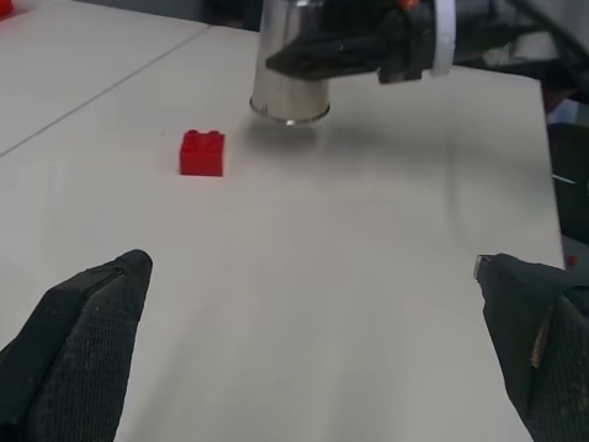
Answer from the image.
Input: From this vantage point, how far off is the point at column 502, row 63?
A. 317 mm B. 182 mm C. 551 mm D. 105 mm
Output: A
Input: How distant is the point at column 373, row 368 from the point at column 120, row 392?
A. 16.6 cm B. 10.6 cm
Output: A
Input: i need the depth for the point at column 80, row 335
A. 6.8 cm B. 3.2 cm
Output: A
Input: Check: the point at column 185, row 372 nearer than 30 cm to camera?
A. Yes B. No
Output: A
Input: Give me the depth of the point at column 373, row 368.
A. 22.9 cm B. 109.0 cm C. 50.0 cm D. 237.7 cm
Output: A
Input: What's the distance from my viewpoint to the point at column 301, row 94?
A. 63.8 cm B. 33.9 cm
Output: B
